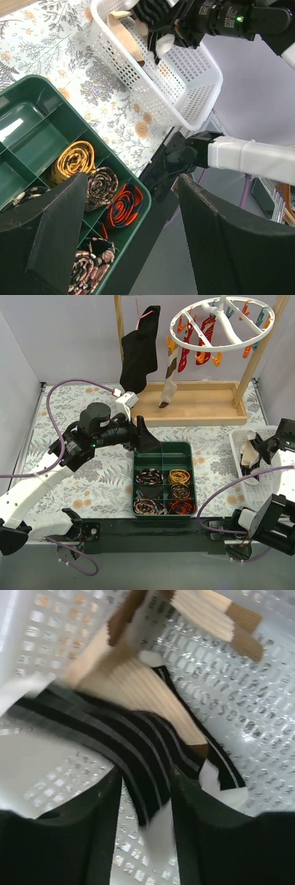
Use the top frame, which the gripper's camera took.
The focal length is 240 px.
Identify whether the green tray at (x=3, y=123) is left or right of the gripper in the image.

Left

